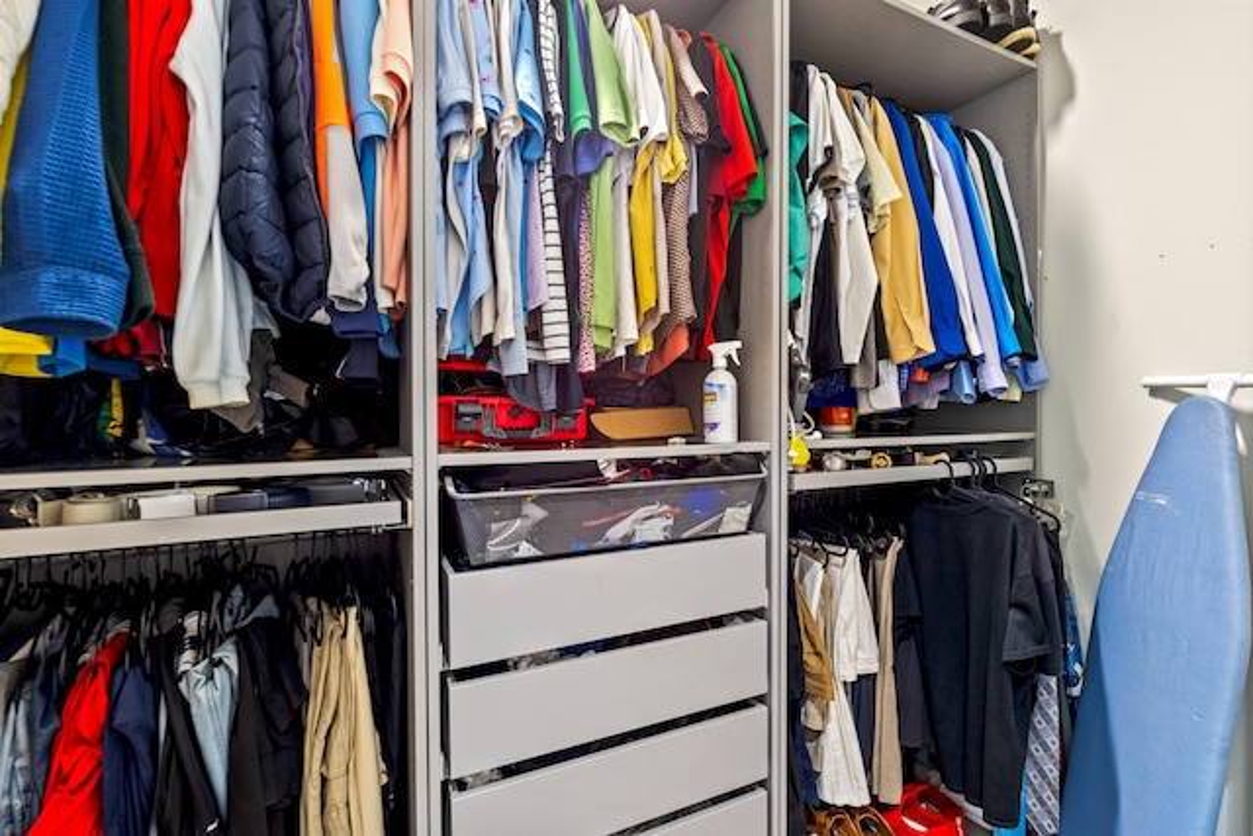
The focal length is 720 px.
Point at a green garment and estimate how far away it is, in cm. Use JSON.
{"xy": [795, 208], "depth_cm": 183.4}
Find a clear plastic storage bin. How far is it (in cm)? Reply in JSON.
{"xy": [598, 517], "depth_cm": 152.8}
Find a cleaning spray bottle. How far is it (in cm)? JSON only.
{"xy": [721, 396], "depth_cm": 172.5}
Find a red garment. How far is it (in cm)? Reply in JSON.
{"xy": [725, 181], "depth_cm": 177.3}
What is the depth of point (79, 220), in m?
1.043
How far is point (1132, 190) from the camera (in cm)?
202.9
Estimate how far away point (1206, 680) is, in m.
1.694
